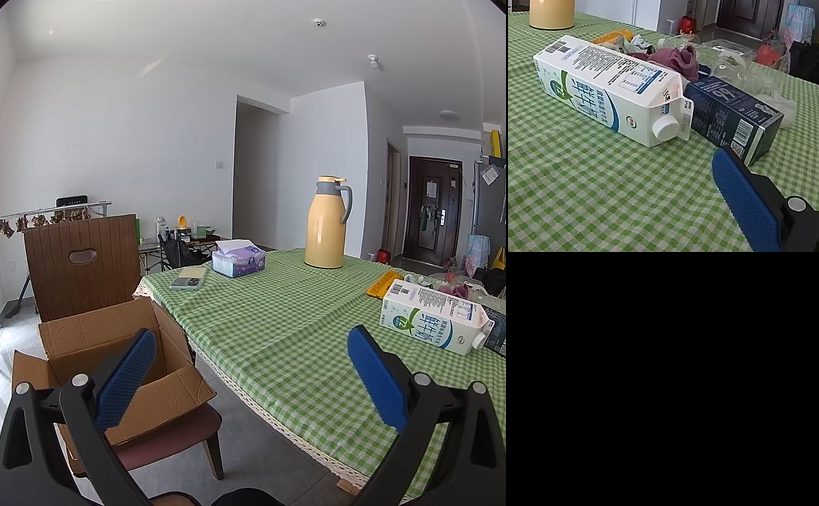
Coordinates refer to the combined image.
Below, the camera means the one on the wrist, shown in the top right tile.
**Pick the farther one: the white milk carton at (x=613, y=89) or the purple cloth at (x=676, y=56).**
The purple cloth.

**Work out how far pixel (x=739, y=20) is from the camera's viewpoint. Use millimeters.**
4668 millimeters.

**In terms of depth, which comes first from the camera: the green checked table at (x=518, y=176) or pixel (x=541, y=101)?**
The green checked table at (x=518, y=176).

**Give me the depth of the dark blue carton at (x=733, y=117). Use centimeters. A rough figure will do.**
33 centimeters.

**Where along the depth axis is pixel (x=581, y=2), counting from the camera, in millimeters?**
3309 millimeters.

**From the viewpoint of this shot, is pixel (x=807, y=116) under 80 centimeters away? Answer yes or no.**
Yes.

